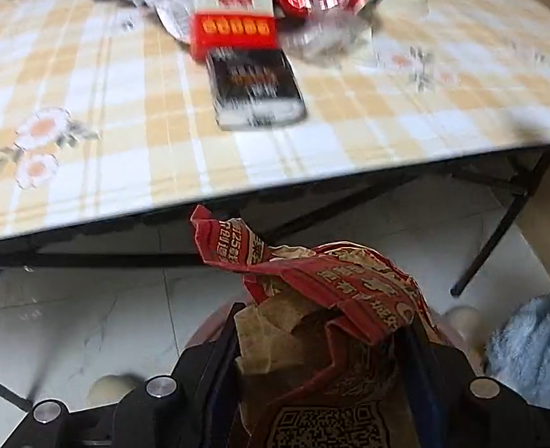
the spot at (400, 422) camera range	4 inches
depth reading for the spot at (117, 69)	10 inches
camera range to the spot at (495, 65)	12 inches
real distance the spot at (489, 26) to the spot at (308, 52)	11 inches
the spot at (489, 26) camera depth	15 inches
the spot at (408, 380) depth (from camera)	4 inches
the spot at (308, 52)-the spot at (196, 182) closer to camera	the spot at (196, 182)
